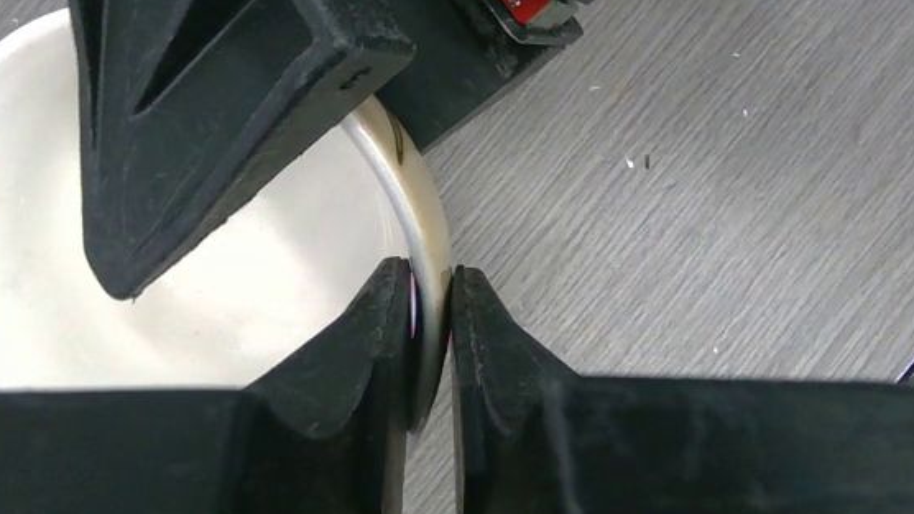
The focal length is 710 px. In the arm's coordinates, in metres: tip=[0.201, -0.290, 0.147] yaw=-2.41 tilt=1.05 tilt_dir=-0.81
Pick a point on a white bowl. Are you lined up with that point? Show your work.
White bowl: at (267, 283)
Spot straight below the gripper: (451, 301)
Offset right in the image: about -0.043 m
Offset up in the image: about 0.002 m
Image right, in the arm's axes = (cos(yaw), sin(yaw)) = (cos(-2.41), sin(-2.41)) = (-0.744, -0.668)
Image up, in the arm's axes = (-sin(yaw), cos(yaw)) = (0.668, -0.744)
Move = offset right * image right + offset up * image up = -0.043 * (-0.744, -0.668) + 0.002 * (0.668, -0.744) = (0.033, 0.027) m
New position = tip + move = (0.201, -0.290) + (0.033, 0.027) = (0.234, -0.263) m
Distance to move = sqrt(0.033^2 + 0.027^2) = 0.043 m
Lined up (within 0.02 m)? 0.043 >= 0.02, so no
